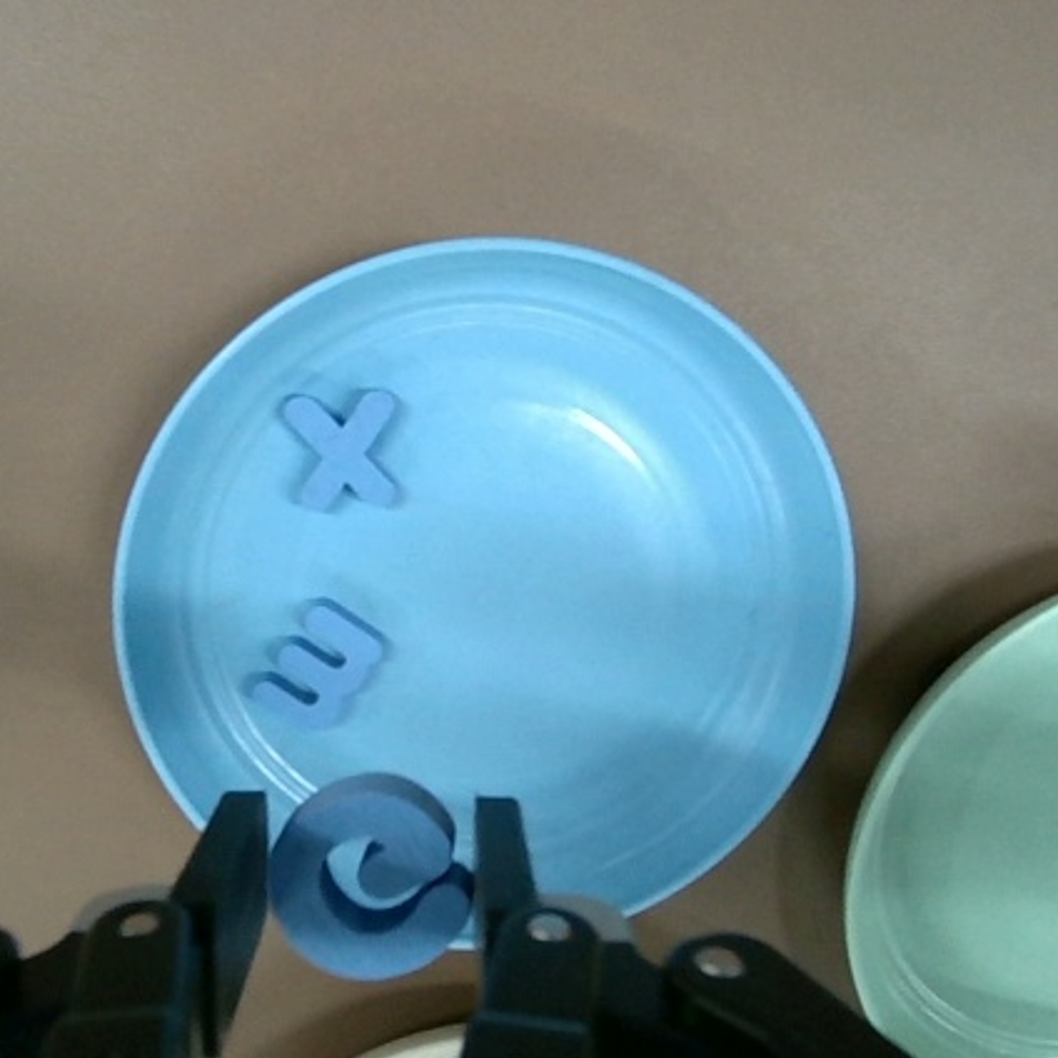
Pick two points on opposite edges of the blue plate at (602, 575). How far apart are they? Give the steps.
Physical span ≈ 19.1 cm
Opposite edges: (137, 482), (848, 631)
Apparent span = √((848 - 137)² + (631 - 482)²) = 726 px
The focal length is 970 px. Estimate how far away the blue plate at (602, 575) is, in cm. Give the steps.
Distance = focal length × physical span / apparent span = 970 × 19.1 / 726 = 25.5 cm
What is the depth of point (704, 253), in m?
0.27
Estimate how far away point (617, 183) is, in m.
0.26
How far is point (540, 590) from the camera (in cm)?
27.9
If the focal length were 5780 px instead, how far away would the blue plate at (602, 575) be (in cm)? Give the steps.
Distance = focal length × physical span / apparent span = 5780 × 19.1 / 726 = 152.1 cm
